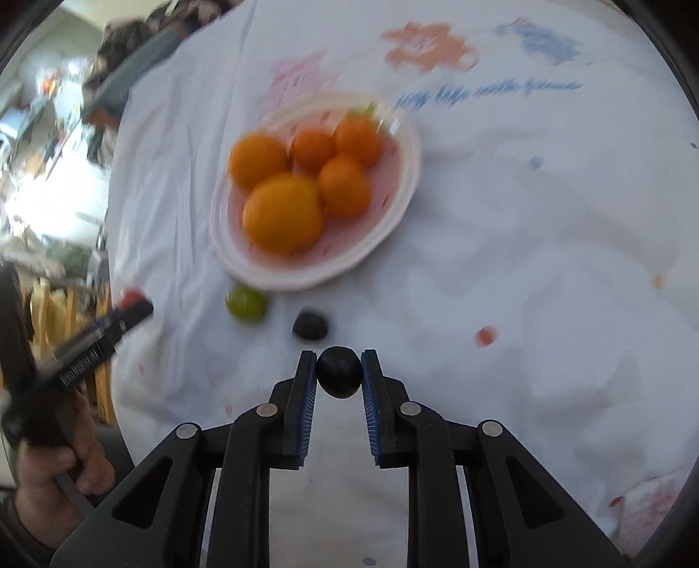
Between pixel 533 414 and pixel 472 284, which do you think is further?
pixel 472 284

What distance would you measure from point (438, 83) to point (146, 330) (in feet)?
1.37

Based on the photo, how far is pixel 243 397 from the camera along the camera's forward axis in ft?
0.68

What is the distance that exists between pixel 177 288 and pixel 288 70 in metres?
0.33

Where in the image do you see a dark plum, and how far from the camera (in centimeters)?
[339, 371], 11.1 centimeters

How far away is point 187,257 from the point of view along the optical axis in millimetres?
263

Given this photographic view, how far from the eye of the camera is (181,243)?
272 millimetres

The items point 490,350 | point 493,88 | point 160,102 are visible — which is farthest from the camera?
point 160,102

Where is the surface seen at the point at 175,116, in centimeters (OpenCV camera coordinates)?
(-30.7, -32.7, 35.8)

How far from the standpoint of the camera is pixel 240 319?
8.66 inches

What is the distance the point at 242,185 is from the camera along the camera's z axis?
0.22 meters

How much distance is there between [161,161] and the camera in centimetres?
34.1

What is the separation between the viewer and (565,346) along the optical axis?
4.66 inches

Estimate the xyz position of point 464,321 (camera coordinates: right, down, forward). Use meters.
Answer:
(0.077, 0.019, 0.151)

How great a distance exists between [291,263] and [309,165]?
0.292 ft

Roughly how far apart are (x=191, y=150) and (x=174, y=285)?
0.695ft

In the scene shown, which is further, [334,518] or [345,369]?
[334,518]

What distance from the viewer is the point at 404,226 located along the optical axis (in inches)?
7.33
